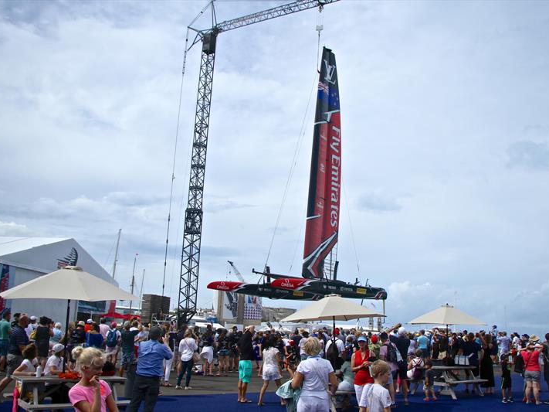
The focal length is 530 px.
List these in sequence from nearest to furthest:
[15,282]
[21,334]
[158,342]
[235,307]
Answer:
[158,342] → [21,334] → [15,282] → [235,307]

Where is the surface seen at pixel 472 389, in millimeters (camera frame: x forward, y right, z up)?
(14629, 5477, -5053)

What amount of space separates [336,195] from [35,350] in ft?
79.3

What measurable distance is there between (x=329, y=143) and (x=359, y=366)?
22647 millimetres

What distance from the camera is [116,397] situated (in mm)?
7838

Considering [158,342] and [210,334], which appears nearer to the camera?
[158,342]

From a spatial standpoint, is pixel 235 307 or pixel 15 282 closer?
pixel 15 282

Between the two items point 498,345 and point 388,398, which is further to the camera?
point 498,345

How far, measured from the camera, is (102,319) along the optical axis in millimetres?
15000

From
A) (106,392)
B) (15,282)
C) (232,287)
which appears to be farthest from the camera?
(232,287)

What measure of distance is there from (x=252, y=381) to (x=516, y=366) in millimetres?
7782

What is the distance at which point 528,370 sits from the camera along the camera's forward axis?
41.0 feet

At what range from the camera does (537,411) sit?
11.7 metres

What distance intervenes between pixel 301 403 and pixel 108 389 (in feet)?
7.97

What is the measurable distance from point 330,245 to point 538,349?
19.0 metres

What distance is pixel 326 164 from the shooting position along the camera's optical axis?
31.3 metres

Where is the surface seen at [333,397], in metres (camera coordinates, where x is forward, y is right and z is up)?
(10.71, 1.19, -3.89)

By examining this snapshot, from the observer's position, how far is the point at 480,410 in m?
11.8

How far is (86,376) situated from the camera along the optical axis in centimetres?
434

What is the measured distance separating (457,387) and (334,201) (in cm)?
1637

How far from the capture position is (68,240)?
2663 centimetres

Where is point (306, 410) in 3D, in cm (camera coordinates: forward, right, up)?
(599, 37, -232)

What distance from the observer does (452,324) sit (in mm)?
14687
